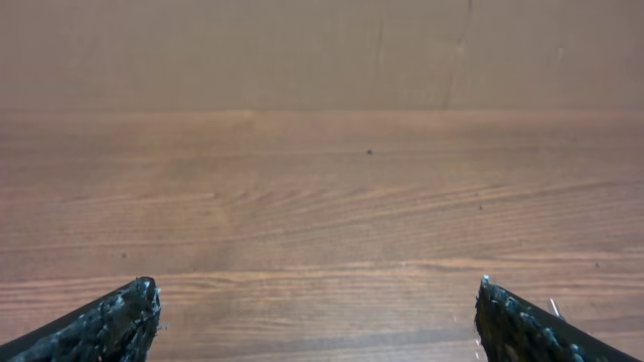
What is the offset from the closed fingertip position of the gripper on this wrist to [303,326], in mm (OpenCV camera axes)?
(-15, 82, 165)

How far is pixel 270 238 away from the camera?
0.337m

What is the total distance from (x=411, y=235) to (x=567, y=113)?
0.520m

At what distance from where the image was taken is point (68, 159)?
0.454m

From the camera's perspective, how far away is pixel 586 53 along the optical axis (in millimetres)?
604

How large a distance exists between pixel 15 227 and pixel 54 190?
0.217 feet

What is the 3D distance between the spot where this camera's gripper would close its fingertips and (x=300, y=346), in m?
0.177

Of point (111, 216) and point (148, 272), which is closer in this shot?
point (148, 272)

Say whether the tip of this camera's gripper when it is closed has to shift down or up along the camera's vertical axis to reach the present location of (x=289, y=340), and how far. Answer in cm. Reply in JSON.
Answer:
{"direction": "down", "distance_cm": 8.9}

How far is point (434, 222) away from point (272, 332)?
0.209m

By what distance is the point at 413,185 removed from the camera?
0.422 meters

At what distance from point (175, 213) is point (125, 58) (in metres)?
0.342

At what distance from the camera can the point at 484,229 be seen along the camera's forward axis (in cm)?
35.7

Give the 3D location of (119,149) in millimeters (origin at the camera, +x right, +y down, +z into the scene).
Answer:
(-300, -47, 478)

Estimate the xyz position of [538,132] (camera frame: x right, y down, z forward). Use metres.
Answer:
(0.373, -0.085, 0.561)

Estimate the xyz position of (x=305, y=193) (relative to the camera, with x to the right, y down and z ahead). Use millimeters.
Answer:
(-22, 15, 402)

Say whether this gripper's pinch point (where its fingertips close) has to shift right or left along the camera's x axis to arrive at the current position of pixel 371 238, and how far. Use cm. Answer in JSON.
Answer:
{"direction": "right", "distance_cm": 5.2}

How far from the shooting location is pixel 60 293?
27.9cm

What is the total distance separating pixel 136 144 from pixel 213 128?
11.7cm

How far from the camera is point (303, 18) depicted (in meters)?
0.534

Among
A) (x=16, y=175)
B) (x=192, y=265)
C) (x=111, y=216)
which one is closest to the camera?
(x=192, y=265)

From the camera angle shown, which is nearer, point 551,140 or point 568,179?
point 568,179

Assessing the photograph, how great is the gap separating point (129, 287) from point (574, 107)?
0.825m

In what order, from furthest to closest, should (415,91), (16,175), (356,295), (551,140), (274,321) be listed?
(415,91)
(551,140)
(16,175)
(356,295)
(274,321)

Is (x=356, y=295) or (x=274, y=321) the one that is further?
(x=356, y=295)

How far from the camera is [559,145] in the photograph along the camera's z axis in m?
0.525

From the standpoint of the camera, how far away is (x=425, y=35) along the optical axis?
56.4cm
